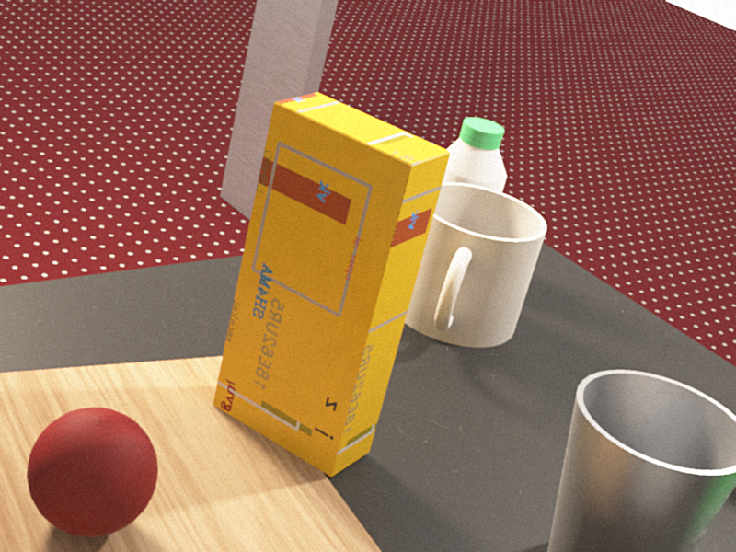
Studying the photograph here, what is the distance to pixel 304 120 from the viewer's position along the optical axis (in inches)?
24.07

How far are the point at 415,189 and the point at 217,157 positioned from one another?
2.220 metres

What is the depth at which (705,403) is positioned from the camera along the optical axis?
631mm

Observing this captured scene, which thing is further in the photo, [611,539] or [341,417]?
[341,417]

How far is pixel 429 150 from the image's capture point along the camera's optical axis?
0.606 metres

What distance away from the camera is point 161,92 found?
3.075 metres

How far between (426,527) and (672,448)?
0.134m

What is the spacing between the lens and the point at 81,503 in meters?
0.544

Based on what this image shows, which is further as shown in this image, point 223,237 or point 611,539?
point 223,237

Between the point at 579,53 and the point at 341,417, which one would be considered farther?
the point at 579,53

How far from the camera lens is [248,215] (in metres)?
2.511

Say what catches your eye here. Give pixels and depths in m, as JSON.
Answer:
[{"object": "ball", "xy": [92, 472], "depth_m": 0.544}, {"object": "mug", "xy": [475, 267], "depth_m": 0.805}]

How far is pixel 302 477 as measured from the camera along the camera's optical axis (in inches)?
25.83

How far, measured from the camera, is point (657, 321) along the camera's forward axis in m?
0.937

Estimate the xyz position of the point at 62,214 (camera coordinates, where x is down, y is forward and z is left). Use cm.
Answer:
(-11.6, 234.8, 57.8)

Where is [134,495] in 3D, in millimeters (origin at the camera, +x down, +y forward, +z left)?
(98, 555, 104)

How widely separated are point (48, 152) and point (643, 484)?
7.223ft

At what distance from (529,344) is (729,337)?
1796mm
